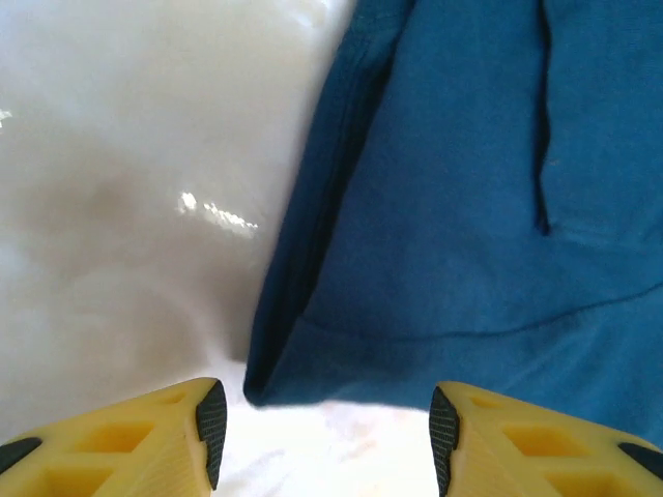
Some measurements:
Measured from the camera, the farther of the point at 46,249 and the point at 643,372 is the point at 643,372.
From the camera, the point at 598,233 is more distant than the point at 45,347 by 2.5 inches.
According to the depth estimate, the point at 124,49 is 3.3 inches from the camera.
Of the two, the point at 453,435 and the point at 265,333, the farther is the point at 265,333.
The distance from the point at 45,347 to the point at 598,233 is 7.0 inches.
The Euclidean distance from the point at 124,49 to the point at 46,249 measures 1.8 inches.
